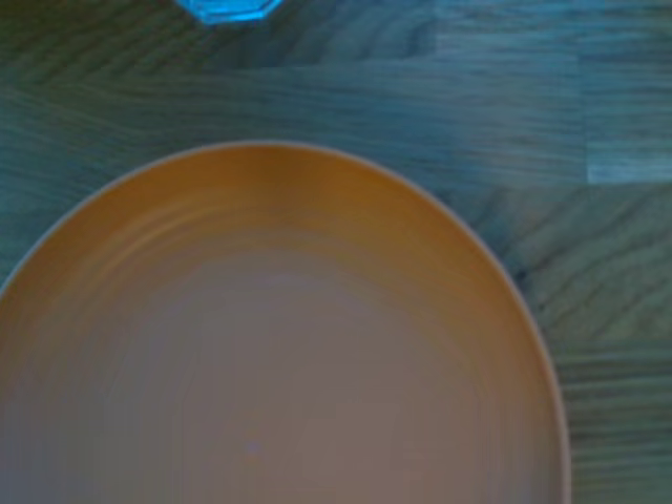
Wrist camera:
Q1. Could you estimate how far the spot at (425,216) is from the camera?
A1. 21.4 cm

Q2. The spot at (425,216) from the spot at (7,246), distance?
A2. 16.5 cm

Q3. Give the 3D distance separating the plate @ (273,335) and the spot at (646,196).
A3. 14.0 cm

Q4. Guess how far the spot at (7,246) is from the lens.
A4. 25.0 cm

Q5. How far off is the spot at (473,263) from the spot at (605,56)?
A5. 9.4 cm

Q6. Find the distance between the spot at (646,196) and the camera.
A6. 22.1 cm

